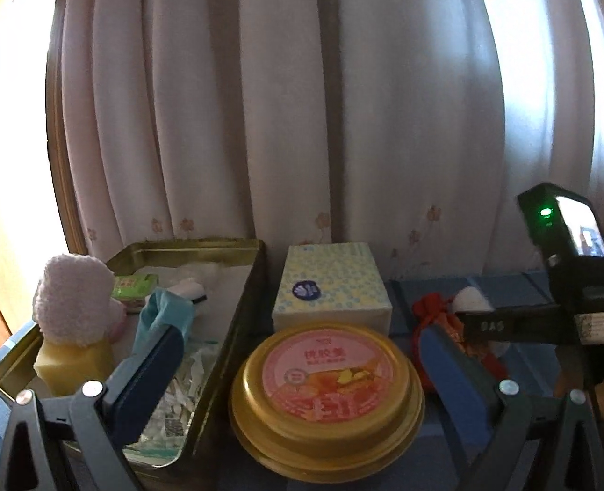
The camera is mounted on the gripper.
Comparing the point at (386, 52) with the point at (402, 172), the object at greater depth is the point at (402, 172).
Between the point at (223, 331) and the point at (352, 343), the greater distance from the camera belongs to the point at (223, 331).
Judging by eye, the point at (224, 361) is 16.9 centimetres from the camera.
From the lens, the point at (278, 257) is about 34.2 centimetres away.
